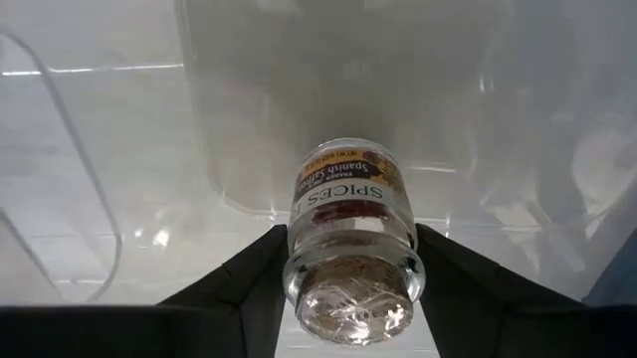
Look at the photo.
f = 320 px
Prompt: quick q: the spot at pixel (356, 128) under 6 cm from the cam? Return a boolean.
Response: false

Prompt: How far are the spot at pixel (16, 116) and the spot at pixel (446, 182) from each other? (Unit: cm) Just the number.
Response: 16.0

Prompt: I'd like to know which is nearer the camera: the spot at pixel (92, 62) or the spot at pixel (446, 182).
Response: spot at pixel (92, 62)

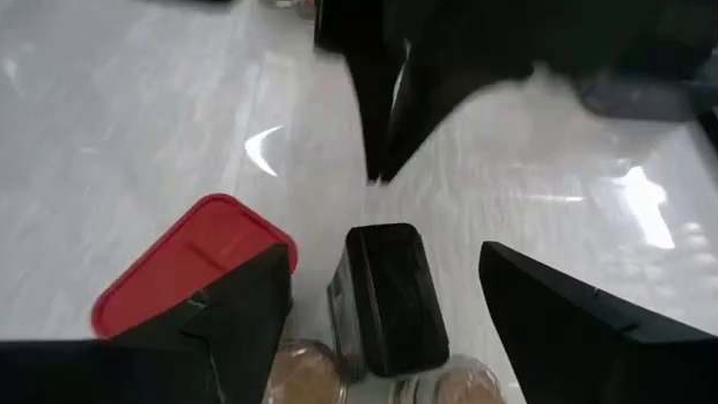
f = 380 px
Prompt: quick q: the spot at pixel (241, 140) under 10 cm from the cam? Return a boolean.
Response: false

Prompt: How far are the spot at pixel (188, 241) and the spot at pixel (241, 140) from each other? (Unit: cm) Just the number.
Response: 13.7

Prompt: I'd like to know which is nearer the camera: the spot at pixel (605, 71) or the spot at pixel (393, 333).
Response: spot at pixel (605, 71)

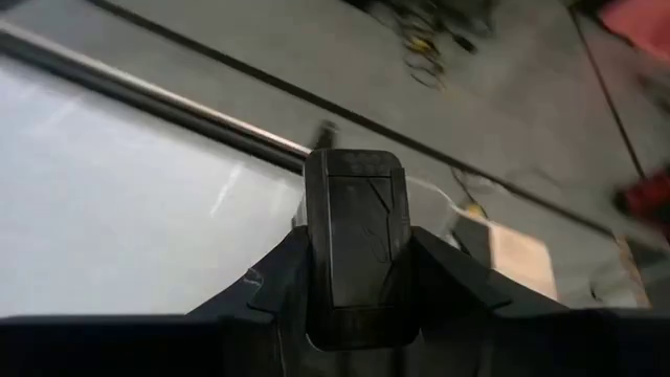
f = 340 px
Prompt: quick q: the spot at pixel (315, 30) under 100 cm from the cam? Return a boolean.
Response: false

Prompt: How far are the spot at pixel (92, 115) and the spot at pixel (159, 71) from each other? (Unit: cm) Just the number.
Response: 125.7

Prompt: I'd like to know which is nearer the camera: the spot at pixel (372, 107) or the spot at pixel (92, 115).
Response: spot at pixel (92, 115)

